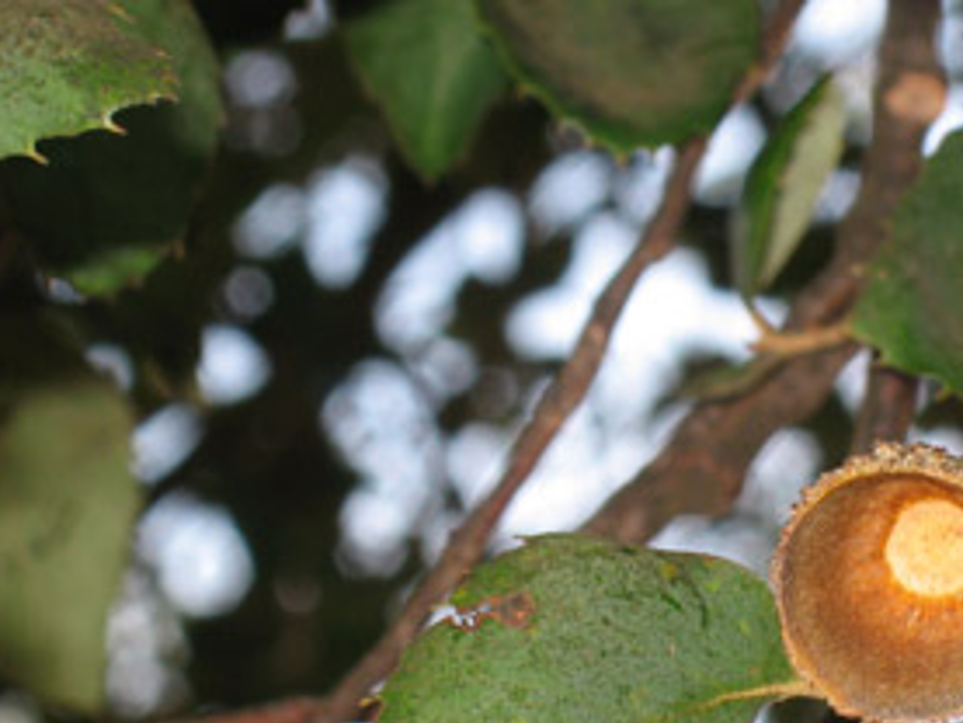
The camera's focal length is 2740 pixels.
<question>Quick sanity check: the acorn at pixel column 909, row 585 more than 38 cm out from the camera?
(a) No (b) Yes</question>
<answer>a</answer>
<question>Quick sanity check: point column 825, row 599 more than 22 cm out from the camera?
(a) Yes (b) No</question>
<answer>b</answer>
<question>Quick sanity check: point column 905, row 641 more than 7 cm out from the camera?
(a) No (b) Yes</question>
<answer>b</answer>
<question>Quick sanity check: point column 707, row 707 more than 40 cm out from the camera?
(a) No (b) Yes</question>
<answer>a</answer>
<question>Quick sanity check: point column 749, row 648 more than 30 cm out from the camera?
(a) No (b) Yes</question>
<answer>a</answer>
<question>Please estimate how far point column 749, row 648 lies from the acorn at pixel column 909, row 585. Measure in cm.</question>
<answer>1.1 cm.</answer>
